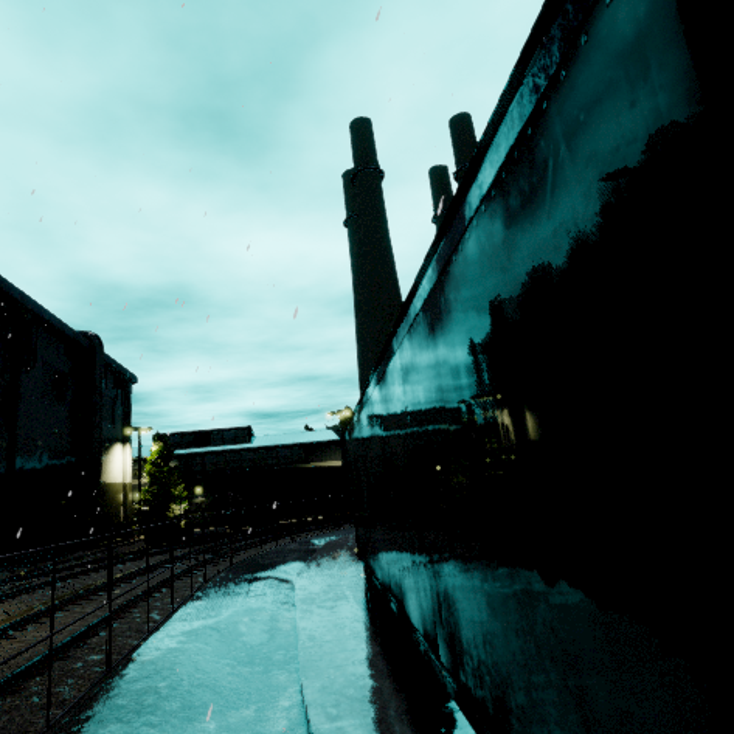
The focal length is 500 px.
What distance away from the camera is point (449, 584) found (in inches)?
134

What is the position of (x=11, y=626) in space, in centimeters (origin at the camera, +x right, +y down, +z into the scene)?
(-770, 562, 1012)

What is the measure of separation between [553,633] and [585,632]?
10.7 inches

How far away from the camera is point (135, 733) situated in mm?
5571

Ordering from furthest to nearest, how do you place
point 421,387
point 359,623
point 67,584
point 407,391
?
1. point 67,584
2. point 359,623
3. point 407,391
4. point 421,387

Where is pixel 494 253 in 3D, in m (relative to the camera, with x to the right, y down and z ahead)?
(0.53, -0.48, 2.17)

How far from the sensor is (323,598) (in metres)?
11.4

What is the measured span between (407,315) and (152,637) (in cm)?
944

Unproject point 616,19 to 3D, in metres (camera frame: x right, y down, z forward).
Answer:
(0.61, -0.86, 1.29)

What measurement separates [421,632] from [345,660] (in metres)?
3.27

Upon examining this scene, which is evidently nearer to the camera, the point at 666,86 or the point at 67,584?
the point at 666,86

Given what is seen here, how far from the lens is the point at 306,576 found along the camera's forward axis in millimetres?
14469

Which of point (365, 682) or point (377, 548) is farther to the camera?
point (377, 548)

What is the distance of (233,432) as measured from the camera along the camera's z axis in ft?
180

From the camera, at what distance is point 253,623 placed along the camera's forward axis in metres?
10.7

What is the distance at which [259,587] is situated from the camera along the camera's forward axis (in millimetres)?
14215

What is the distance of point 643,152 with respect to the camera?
1243 mm

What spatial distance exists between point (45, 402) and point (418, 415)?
1409 inches

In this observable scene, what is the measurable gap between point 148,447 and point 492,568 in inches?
2485

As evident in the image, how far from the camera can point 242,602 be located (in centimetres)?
1227

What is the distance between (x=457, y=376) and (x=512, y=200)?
112 centimetres

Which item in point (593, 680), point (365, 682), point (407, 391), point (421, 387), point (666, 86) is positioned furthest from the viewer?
point (365, 682)

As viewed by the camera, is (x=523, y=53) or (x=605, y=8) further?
(x=523, y=53)
